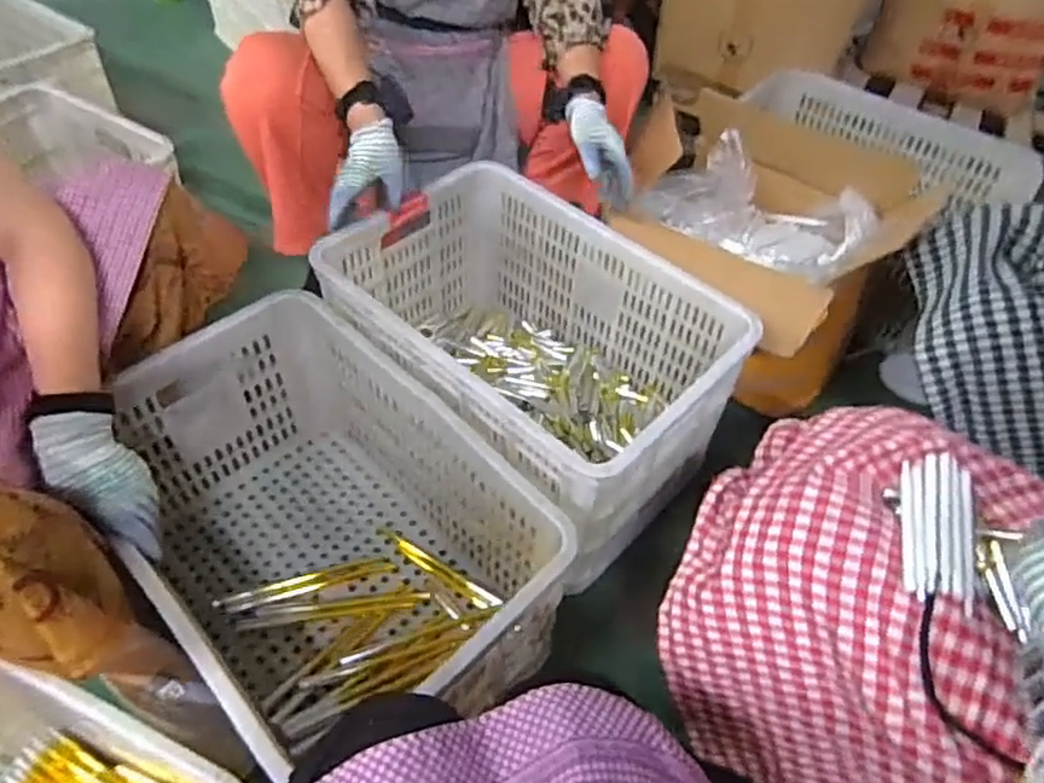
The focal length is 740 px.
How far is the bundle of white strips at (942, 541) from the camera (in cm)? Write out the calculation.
Edge pixels: (933, 453), (943, 595)
Real size ~ 12.8 cm
Size in pixels = sqrt((943 - 933)**2 + (595 - 453)**2) = 142 px
Depth = focal length * real size / size in pixels = 740 * 12.8 / 142 = 66.7 cm
